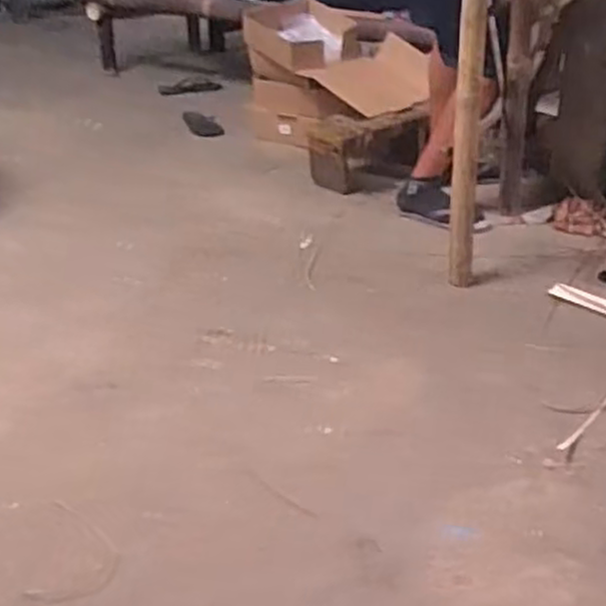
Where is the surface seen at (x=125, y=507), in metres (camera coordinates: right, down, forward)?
(-0.250, 0.292, 1.181)

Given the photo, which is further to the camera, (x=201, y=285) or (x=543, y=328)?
(x=201, y=285)

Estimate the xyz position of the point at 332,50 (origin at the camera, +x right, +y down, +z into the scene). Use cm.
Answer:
(9.8, -82.0, 249.9)

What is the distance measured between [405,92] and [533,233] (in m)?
0.79

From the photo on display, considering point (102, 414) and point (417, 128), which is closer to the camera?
point (102, 414)

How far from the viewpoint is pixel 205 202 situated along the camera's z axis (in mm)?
2280

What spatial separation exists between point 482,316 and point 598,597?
2.384ft

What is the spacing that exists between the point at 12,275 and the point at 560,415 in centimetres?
129.1

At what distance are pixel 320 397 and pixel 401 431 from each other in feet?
0.54

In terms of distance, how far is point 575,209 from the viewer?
6.668 feet

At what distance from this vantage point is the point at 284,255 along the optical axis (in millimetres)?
1938

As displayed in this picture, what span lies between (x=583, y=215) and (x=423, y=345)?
768 millimetres

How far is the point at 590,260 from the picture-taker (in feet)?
5.96

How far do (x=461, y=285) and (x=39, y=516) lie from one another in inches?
38.89

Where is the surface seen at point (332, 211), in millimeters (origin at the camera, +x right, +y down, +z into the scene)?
(87, -258, 2190)

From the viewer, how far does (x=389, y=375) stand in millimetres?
1449

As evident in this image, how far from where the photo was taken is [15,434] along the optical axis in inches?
53.10

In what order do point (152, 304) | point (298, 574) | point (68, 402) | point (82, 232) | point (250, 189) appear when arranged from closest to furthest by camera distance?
point (298, 574), point (68, 402), point (152, 304), point (82, 232), point (250, 189)

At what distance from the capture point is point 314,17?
2599 mm

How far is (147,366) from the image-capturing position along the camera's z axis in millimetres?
1514

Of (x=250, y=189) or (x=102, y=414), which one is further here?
(x=250, y=189)

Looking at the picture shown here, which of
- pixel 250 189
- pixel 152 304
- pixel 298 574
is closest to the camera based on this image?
pixel 298 574

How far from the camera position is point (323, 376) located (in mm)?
1453
